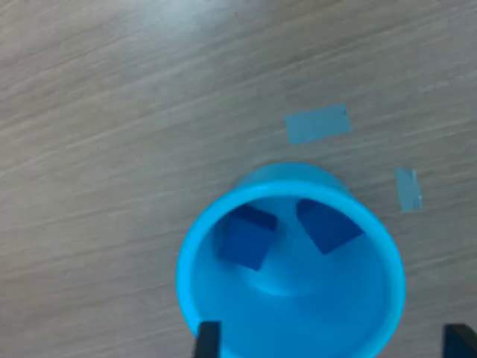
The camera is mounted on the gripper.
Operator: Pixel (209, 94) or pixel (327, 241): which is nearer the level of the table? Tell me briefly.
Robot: Pixel (209, 94) is lower.
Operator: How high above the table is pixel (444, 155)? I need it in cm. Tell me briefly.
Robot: Its height is 0.0cm.
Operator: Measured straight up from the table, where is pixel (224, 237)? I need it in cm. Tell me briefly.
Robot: It's 2.6cm up.
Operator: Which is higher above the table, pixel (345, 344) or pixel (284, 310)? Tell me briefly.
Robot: Pixel (345, 344) is higher.
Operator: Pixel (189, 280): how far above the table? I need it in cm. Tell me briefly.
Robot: It's 7.5cm up.
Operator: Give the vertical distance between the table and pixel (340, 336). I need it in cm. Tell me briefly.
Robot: It's 5.6cm up.
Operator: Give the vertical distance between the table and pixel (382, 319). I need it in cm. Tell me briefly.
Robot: Its height is 7.1cm.
